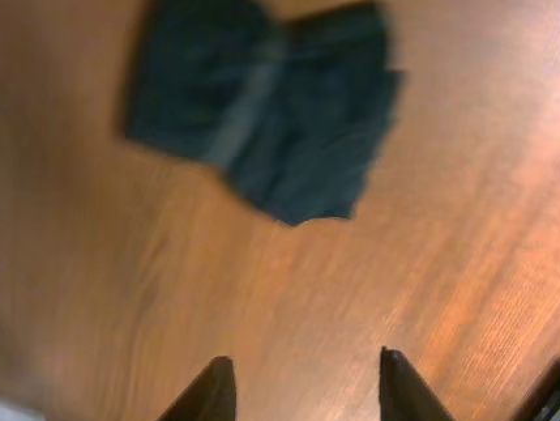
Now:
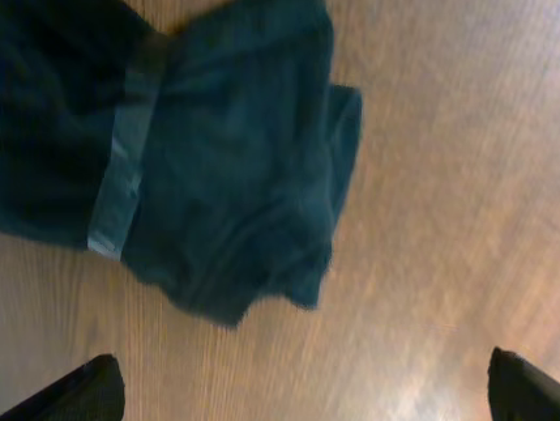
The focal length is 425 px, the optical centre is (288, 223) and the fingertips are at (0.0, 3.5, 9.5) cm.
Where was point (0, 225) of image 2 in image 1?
[144, 137]
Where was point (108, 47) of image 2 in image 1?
[254, 26]
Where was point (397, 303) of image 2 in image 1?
[401, 230]
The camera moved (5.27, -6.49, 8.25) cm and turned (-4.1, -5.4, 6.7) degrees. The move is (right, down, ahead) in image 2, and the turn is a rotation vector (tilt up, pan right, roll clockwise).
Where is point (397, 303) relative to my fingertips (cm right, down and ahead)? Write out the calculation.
Match in image 1: (401, 230)
Lens distortion: small
Corrected for the turn = (401, 230) rotated by (4.1, 5.4, -6.7) degrees = (444, 183)
Shift in y = 183 − 303 = -120 px
Pixels from centre = 183 − 223 = -40 px
Depth = (focal length × move down − pixels from centre × move ahead) ÷ shift = (425 × (-6.49) − (-40) × 8.25) ÷ (-120) = (-2758.25 − (-330)) ÷ (-120) = -2428.25 ÷ (-120) = 20.2 cm
Right of the camera = (x − centre x) × depth ÷ focal length = (397 − 288) × 20.2 ÷ 425 = 5.2 cm
Down from the camera = (y − centre y) × depth ÷ focal length = (303 − 223) × 20.2 ÷ 425 = 3.8 cm
Offset = (right, down, depth) − fingertips = (5.2, 3.8, 20.2) − (0.0, 3.5, 9.5) = (5.2, 0.3, 10.7) cm
Between the fingers? no
